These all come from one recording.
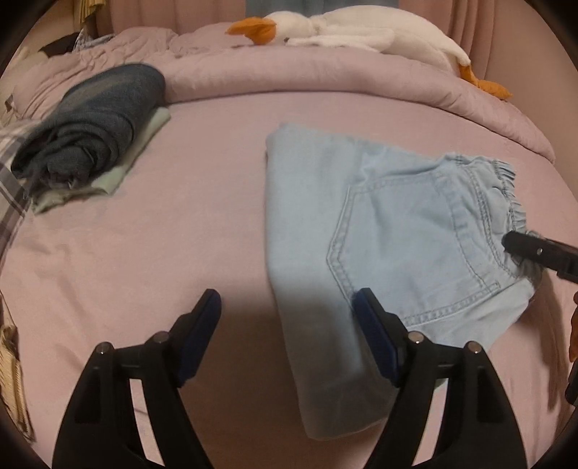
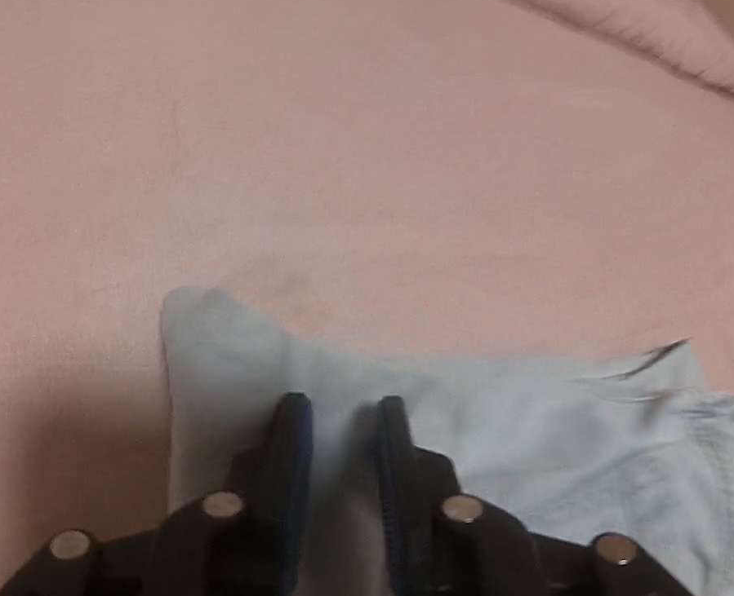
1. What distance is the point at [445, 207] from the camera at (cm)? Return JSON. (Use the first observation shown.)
{"answer_cm": 13.8}
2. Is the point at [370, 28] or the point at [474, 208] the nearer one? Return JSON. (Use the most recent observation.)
{"answer": "point at [474, 208]"}
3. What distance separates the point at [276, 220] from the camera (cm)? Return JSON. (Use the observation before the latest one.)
{"answer_cm": 13.8}
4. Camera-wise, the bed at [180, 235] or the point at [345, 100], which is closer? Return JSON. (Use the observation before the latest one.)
{"answer": "bed at [180, 235]"}
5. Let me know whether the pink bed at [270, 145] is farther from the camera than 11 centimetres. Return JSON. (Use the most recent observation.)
{"answer": true}
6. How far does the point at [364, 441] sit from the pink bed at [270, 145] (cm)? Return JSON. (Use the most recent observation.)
{"answer_cm": 12.2}
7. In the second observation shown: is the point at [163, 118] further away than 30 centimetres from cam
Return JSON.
{"answer": false}
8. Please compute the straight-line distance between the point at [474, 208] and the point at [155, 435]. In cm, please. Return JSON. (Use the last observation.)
{"answer_cm": 15.9}
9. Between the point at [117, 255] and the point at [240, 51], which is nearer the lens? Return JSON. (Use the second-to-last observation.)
{"answer": "point at [117, 255]"}
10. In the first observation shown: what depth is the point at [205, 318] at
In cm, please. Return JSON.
{"answer_cm": 9.1}
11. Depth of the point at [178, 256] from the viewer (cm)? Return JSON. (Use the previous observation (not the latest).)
{"answer_cm": 13.9}
